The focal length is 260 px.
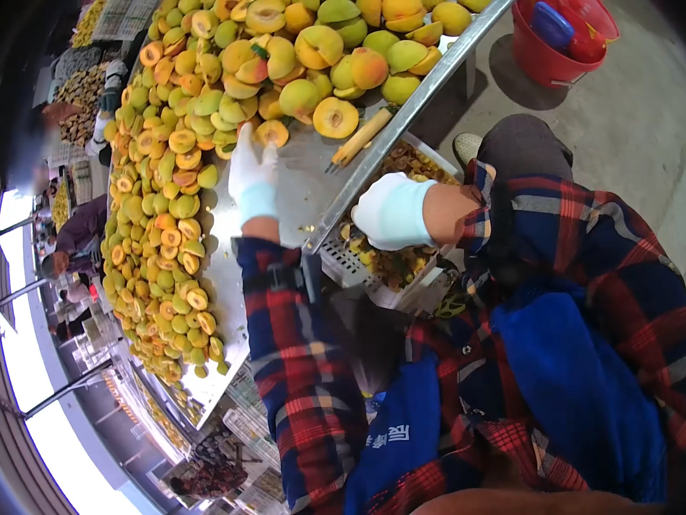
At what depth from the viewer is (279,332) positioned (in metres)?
0.300

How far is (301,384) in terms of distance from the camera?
0.846 ft

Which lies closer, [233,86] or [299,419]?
[299,419]

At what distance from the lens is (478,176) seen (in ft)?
0.631

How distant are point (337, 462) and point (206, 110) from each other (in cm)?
53.3

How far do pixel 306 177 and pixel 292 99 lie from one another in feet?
0.486

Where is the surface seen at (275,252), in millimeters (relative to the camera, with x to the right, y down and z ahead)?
(-89, -7, 339)

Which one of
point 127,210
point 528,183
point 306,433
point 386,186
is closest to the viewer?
point 528,183

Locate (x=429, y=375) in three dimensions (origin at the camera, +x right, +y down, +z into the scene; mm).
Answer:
(89, 122, 242)

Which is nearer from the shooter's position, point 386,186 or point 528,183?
point 528,183

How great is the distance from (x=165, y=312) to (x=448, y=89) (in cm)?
108.4

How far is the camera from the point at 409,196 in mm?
253

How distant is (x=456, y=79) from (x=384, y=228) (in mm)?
631

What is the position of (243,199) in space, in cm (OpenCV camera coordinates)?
(-14.4, -8.5, 35.7)

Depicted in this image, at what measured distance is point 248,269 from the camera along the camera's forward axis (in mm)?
338

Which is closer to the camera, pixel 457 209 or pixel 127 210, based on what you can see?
pixel 457 209

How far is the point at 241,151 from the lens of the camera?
0.351 meters

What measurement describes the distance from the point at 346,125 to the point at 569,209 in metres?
0.312

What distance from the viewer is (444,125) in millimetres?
644

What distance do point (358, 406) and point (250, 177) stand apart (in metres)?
0.338

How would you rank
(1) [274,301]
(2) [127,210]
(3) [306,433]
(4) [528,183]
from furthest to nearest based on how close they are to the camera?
1. (2) [127,210]
2. (1) [274,301]
3. (3) [306,433]
4. (4) [528,183]

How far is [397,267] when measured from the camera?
0.648 meters

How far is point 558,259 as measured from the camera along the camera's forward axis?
17.9 cm
